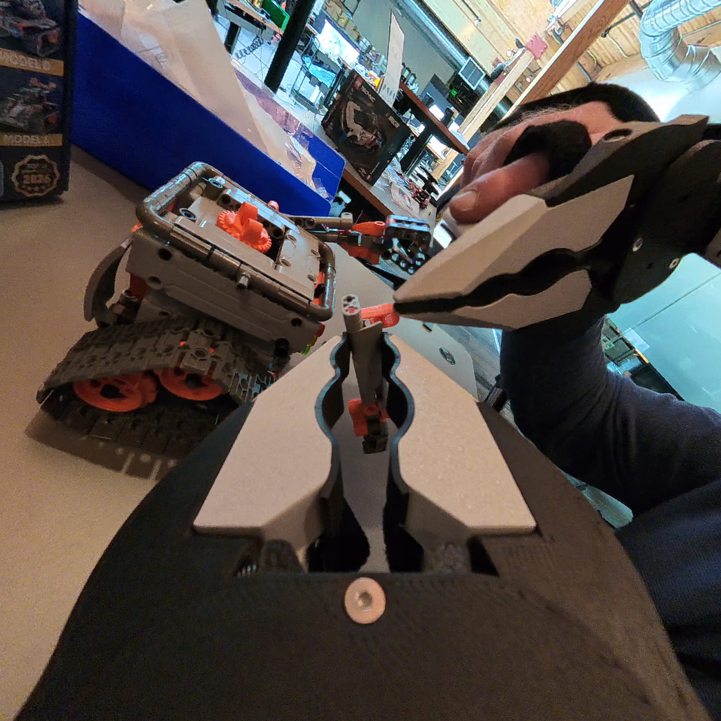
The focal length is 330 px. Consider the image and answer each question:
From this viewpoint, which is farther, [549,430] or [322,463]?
[549,430]

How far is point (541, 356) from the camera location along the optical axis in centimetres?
30.9

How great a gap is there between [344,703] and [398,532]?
0.777ft

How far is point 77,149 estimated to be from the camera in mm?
318

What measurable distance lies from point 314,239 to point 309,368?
5.65 inches

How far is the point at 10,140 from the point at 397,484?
30.7 cm

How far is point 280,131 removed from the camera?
0.337 metres

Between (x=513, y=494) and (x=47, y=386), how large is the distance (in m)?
0.193

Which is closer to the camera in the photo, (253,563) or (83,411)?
(253,563)

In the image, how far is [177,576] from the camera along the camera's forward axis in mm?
55

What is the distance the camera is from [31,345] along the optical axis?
7.50 inches

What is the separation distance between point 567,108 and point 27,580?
13.29 inches

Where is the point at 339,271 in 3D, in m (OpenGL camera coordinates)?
(-0.028, 0.131, -0.495)

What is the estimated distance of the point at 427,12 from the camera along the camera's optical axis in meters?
5.063

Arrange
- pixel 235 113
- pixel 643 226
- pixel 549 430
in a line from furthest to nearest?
pixel 549 430, pixel 235 113, pixel 643 226

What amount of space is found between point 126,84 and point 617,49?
7.105m

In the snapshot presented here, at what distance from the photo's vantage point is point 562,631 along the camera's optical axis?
44 mm

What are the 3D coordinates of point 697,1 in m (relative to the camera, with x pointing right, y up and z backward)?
(2.423, 2.565, -2.401)

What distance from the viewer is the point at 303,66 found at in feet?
14.247

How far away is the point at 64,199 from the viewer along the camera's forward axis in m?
0.271

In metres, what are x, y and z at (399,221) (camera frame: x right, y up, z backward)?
(0.028, 0.094, -0.228)

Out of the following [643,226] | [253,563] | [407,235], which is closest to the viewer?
[253,563]

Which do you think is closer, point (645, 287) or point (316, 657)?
point (316, 657)
